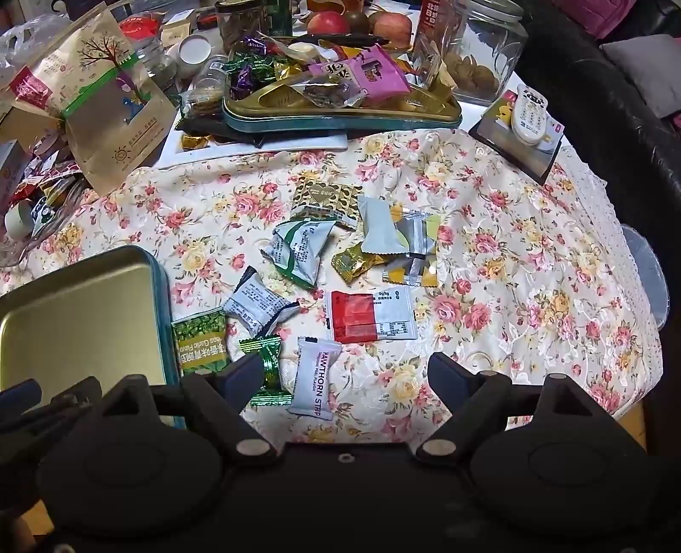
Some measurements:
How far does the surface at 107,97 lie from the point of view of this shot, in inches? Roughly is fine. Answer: The depth is 10in.
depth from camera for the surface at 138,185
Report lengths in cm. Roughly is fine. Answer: 28cm from the camera.
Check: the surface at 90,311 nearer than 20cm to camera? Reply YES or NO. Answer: NO.
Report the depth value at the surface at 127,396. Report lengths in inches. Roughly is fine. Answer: 3in.
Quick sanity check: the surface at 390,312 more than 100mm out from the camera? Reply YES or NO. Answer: YES.
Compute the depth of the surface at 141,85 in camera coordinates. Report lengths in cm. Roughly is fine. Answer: About 29cm.
